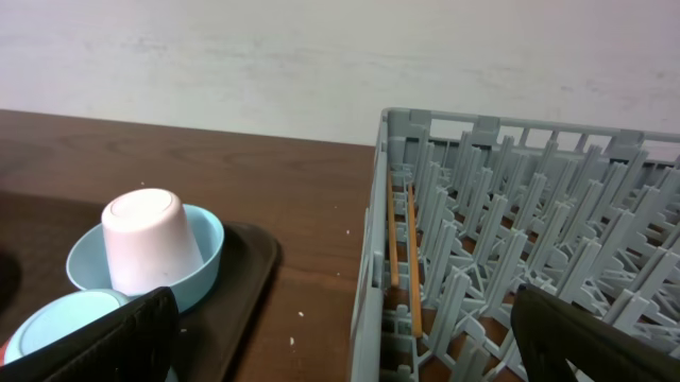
### Is the white cup to the right or left of the gripper in the image?
left

### Should the gripper move right or left so that it ends up closer to the small pale-blue bowl at (86, 261)?
left

### If the gripper were moved 3 inches forward, would its fingertips pass beyond the small pale-blue bowl at (86, 261)? (yes/no)
no

